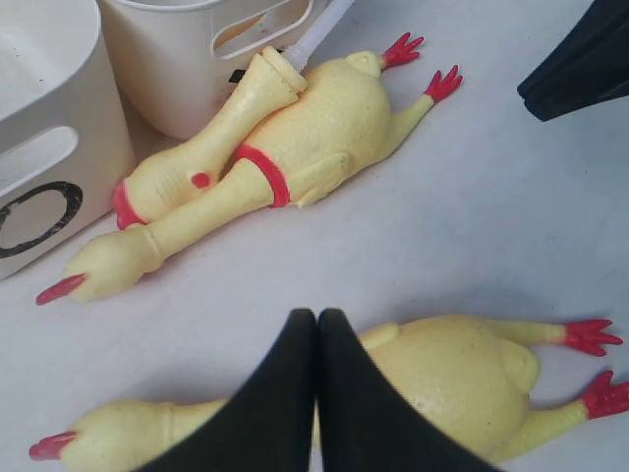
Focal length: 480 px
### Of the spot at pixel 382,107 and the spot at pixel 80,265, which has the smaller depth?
Looks like the spot at pixel 80,265.

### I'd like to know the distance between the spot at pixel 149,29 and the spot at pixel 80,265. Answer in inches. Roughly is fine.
Just about 6 inches.

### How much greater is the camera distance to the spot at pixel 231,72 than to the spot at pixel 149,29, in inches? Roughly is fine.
About 2 inches further away.

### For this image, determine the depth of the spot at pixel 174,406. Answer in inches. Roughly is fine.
11 inches, roughly.

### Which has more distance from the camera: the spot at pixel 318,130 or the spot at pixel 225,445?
the spot at pixel 318,130

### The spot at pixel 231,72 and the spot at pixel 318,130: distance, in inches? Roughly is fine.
Best guess: 3 inches.

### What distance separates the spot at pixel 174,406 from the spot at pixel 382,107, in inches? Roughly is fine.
Roughly 9 inches.

